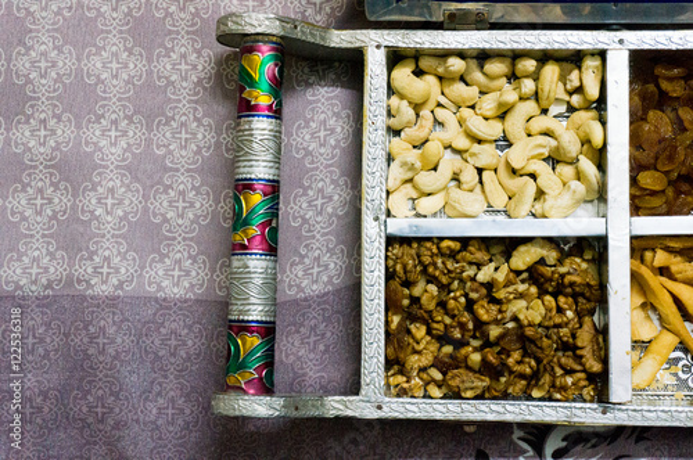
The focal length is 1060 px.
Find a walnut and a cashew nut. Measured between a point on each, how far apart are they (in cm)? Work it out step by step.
Walnut: pixel (589, 347), depth ≈ 48.7 cm
Cashew nut: pixel (442, 65), depth ≈ 50.5 cm
Difference in the image plane ≈ 14.8 cm
Depth difference = 50.5 − 48.7 = 1.8 cm
Straight-line distance = √(difference in the image plane² + depth difference²) = √(14.8² + 1.8²) = 14.9 cm
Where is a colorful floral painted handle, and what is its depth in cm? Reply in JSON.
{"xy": [257, 219], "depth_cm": 49.1}
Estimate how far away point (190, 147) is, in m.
0.536
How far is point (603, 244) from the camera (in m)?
0.494
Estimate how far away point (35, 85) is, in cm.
54.0
